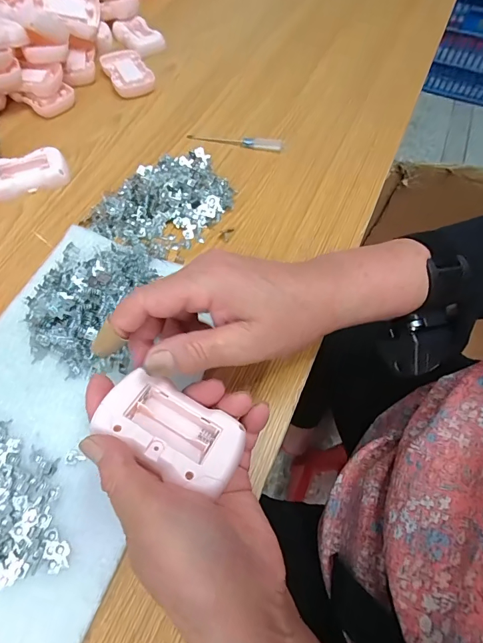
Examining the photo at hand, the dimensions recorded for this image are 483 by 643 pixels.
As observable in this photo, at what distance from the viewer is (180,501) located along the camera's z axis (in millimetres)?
184

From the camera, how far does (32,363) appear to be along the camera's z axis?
30.5 cm

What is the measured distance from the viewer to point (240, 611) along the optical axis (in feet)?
0.549

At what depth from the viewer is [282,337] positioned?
223 millimetres

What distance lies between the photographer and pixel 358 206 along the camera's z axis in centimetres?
43.8

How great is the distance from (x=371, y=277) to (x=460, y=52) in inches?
77.87

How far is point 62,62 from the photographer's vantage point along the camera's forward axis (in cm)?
48.7

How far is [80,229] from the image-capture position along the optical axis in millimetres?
378

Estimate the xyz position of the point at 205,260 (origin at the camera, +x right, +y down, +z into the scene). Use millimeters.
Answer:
(-22, -36, 225)

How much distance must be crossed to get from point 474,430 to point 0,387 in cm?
36.1

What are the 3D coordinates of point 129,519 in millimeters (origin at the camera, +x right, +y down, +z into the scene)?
(-54, 94, 177)

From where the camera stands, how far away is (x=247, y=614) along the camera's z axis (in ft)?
0.557

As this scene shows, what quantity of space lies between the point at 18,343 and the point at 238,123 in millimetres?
388

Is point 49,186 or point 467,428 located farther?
point 49,186

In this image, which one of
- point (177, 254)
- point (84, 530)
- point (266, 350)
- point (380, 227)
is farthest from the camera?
point (380, 227)

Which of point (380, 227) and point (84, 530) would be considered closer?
point (84, 530)

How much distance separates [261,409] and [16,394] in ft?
0.662

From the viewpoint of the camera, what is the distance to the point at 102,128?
18.63 inches

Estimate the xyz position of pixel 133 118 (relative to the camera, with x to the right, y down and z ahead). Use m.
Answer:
(-0.142, -0.265, 0.491)

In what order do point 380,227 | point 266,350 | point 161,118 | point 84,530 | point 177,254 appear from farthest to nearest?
point 380,227 → point 161,118 → point 177,254 → point 84,530 → point 266,350

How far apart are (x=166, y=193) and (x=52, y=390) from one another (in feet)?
0.747

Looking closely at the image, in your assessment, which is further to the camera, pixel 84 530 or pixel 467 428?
pixel 467 428

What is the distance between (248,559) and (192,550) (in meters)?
0.037
